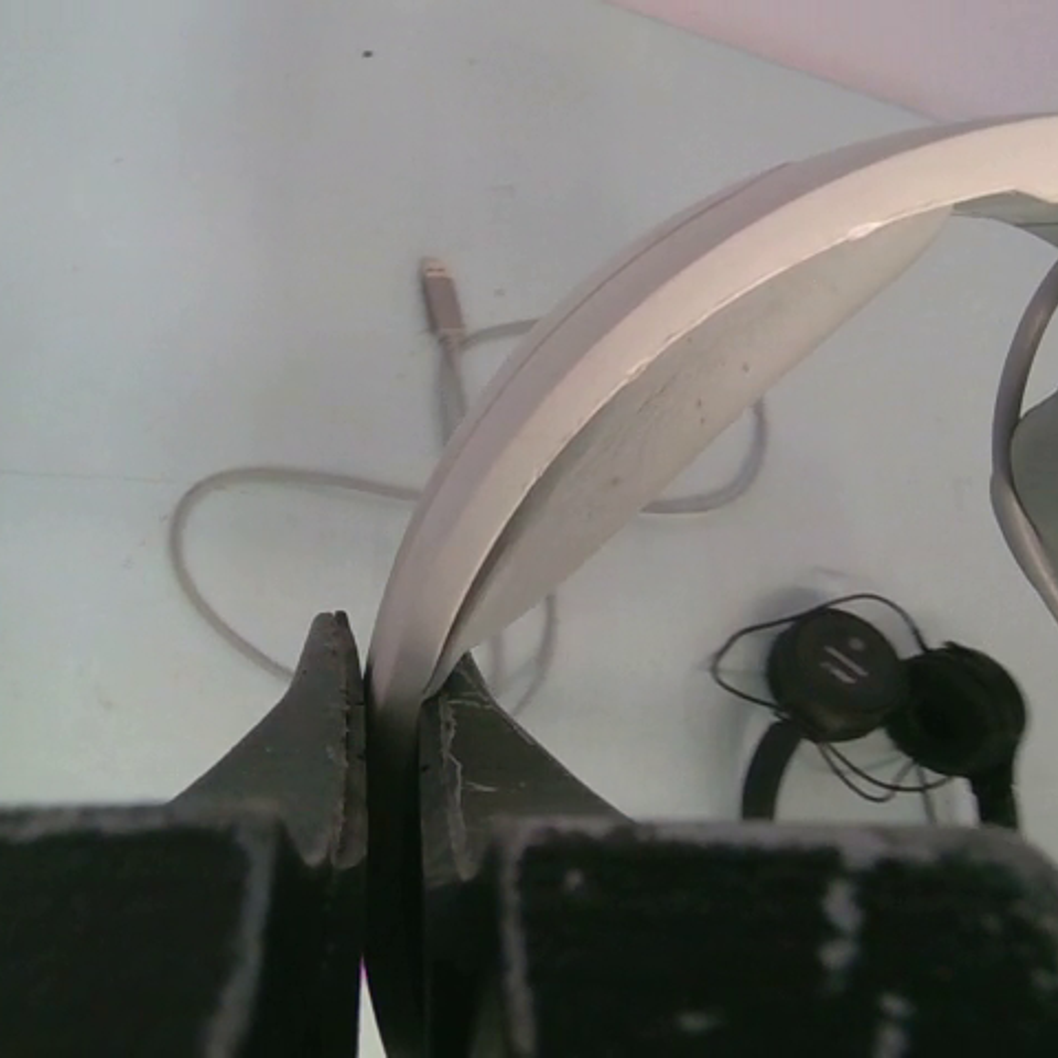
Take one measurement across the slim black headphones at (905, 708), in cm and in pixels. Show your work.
Real size ≈ 14.0 cm
Endpoints: (758, 704), (1026, 713)
Apparent size = √((1026 − 758)² + (713 − 704)²) = 268 px
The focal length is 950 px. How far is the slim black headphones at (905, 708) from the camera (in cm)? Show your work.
Distance = focal length × real size / apparent size = 950 × 14.0 / 268 = 49.6 cm
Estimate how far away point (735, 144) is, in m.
0.645
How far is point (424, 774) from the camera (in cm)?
9.5
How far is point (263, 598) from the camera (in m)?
0.448
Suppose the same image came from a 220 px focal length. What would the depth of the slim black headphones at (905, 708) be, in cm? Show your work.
Distance = focal length × real size / apparent size = 220 × 14.0 / 268 = 11.5 cm
